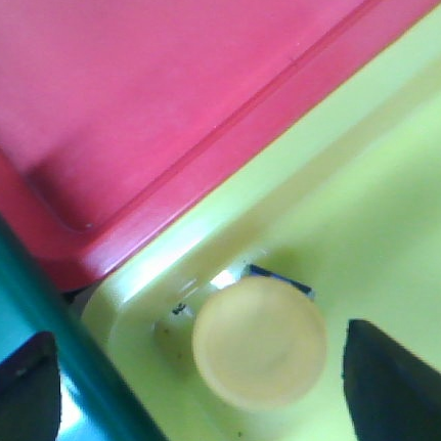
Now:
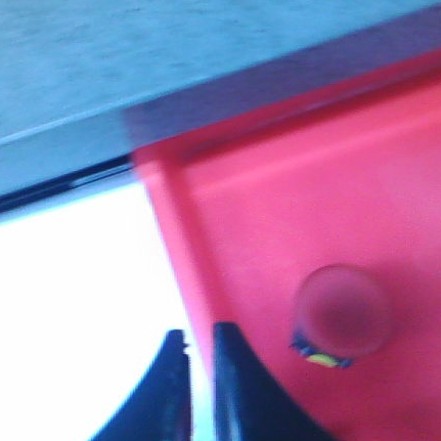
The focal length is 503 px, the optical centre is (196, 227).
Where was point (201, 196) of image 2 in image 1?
out of view
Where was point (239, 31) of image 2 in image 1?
out of view
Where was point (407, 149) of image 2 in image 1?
out of view
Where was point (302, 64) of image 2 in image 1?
out of view
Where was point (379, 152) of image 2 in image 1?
out of view
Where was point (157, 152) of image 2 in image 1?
out of view
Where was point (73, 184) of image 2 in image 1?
out of view
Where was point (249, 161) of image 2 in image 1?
out of view
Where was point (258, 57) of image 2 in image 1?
out of view
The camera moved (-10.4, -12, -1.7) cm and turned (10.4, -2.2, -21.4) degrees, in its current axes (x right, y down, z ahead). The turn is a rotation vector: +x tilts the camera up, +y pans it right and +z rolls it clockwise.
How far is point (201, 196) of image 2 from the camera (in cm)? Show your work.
Match in image 1: out of view, so can't triangulate
Depth ≈ 29.5 cm
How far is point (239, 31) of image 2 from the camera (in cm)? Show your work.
Match in image 1: out of view, so can't triangulate
Depth ≈ 21.6 cm
